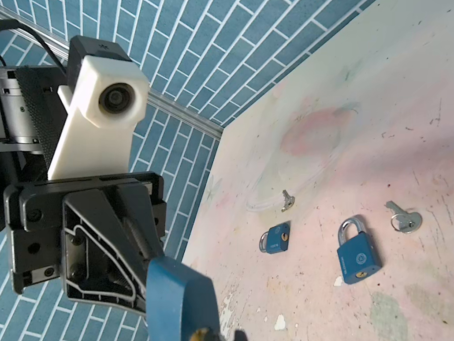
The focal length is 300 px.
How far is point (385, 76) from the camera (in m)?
0.374
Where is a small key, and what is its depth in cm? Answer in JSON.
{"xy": [405, 221], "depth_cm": 27.3}
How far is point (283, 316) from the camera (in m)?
0.370
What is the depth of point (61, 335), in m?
0.717
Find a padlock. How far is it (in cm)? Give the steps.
Location: (358, 257)
Edge pixels: (341, 224), (365, 278)
Size in the image = √((365 - 341)² + (278 - 224)²) = 59 px
True size ≈ 6.1 cm
Depth = focal length · true size / size in the image = 300 · 6.1 / 59 = 31.0 cm
